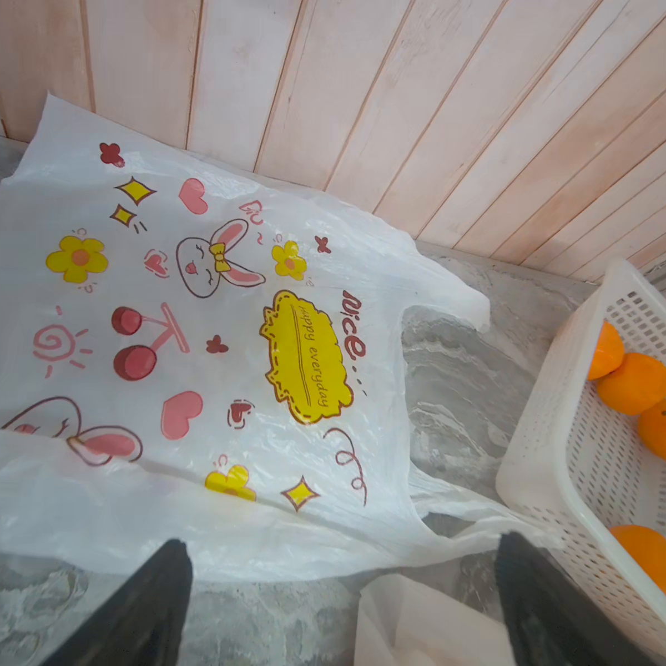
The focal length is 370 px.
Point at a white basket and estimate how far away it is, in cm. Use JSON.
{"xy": [650, 489], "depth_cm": 44.9}
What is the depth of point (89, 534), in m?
0.197
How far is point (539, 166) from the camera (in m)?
0.423
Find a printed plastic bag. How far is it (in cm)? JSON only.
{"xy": [157, 380], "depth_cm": 24.3}
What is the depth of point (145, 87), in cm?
28.7
